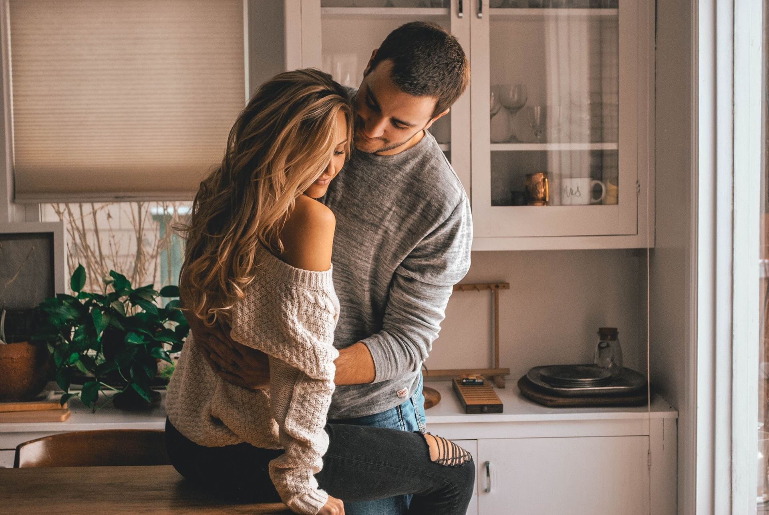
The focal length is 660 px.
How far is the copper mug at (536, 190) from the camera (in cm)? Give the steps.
Opposite edges: (537, 172), (537, 205)
Actual size ≈ 10.5 cm
Size in pixels = 205 − 172 = 33 px
Depth = focal length × actual size ÷ size in pixels = 660 × 10.5 ÷ 33 = 210.0 cm
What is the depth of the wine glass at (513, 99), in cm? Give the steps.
Opposite edges: (514, 84), (514, 113)
Actual size ≈ 9.3 cm
Size in pixels = 113 − 84 = 29 px
Depth = focal length × actual size ÷ size in pixels = 660 × 9.3 ÷ 29 = 211.7 cm
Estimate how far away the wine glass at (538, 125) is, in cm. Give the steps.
Opposite edges: (536, 105), (538, 142)
Actual size ≈ 11.9 cm
Size in pixels = √((538 − 536)² + (142 − 105)²) = 37 px
Depth = focal length × actual size ÷ size in pixels = 660 × 11.9 ÷ 37 = 212.3 cm
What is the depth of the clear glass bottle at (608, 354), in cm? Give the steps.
Opposite edges: (616, 327), (612, 375)
Actual size ≈ 16.0 cm
Size in pixels = √((616 − 612)² + (375 − 327)²) = 48 px
Depth = focal length × actual size ÷ size in pixels = 660 × 16.0 ÷ 48 = 220.0 cm
